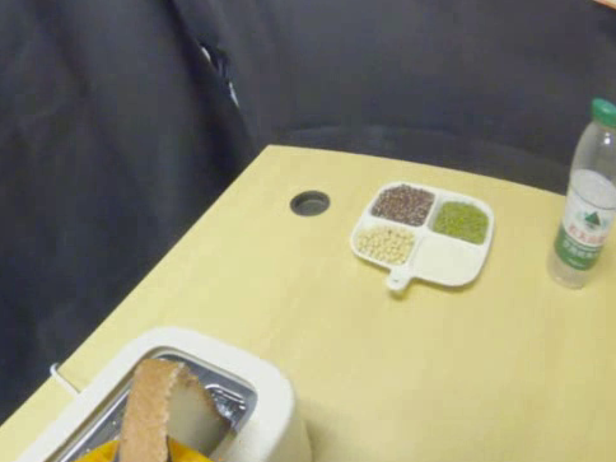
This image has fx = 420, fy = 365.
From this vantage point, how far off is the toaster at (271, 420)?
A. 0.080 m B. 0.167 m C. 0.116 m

B. 0.167 m

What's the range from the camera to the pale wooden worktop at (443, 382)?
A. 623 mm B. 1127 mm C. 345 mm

C. 345 mm

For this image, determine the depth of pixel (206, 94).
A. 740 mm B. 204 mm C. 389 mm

A. 740 mm

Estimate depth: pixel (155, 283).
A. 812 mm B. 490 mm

B. 490 mm

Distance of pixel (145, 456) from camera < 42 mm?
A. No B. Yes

A. No

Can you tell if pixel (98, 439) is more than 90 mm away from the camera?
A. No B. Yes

B. Yes

